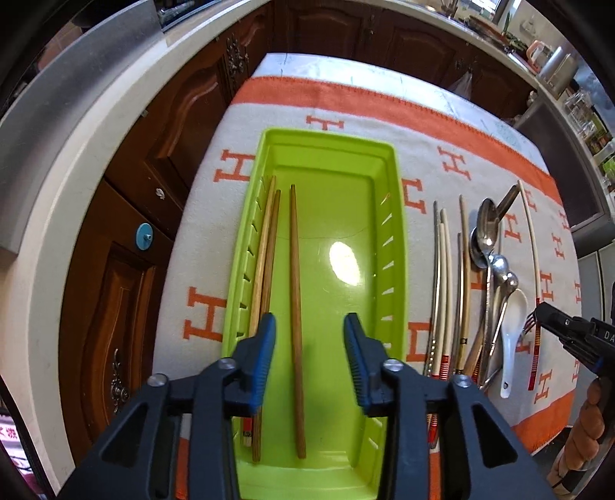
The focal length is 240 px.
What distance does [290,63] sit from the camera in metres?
0.297

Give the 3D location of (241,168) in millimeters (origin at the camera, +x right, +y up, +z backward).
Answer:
(-66, 93, -221)

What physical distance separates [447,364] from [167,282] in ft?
0.877

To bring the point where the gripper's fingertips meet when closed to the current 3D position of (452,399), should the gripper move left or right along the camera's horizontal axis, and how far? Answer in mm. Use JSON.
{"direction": "right", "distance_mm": 48}

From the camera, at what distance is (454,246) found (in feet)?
0.701

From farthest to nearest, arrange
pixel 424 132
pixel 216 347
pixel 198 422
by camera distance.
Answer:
pixel 424 132, pixel 216 347, pixel 198 422

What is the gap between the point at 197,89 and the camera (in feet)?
0.977

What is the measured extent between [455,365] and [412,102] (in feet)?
1.174

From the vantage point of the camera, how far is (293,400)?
165 mm

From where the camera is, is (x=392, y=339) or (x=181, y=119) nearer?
(x=392, y=339)

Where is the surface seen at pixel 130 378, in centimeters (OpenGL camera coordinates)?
(-24.8, -16.6, -23.4)

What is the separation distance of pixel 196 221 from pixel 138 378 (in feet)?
0.850

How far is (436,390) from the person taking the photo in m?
0.065

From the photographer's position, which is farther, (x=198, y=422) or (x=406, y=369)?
(x=406, y=369)

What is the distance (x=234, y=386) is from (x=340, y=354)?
0.124 metres

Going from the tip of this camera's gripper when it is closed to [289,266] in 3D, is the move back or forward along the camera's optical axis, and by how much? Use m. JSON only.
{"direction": "forward", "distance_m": 0.064}

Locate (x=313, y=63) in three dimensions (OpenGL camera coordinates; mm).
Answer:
(12, 339, -301)

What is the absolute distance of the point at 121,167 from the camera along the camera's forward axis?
0.190 metres

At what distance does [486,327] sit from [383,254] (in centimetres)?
14.2

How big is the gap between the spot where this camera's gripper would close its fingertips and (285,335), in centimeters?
5.6

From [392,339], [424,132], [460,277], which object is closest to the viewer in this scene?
[392,339]

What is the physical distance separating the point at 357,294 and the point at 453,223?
0.140m

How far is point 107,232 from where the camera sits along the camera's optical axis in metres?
0.191

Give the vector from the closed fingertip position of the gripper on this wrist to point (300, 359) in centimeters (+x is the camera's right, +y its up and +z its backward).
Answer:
(-0.4, -4.2, -4.3)

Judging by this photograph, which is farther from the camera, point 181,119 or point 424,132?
point 181,119

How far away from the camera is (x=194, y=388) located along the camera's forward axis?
66mm

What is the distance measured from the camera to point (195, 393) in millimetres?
62
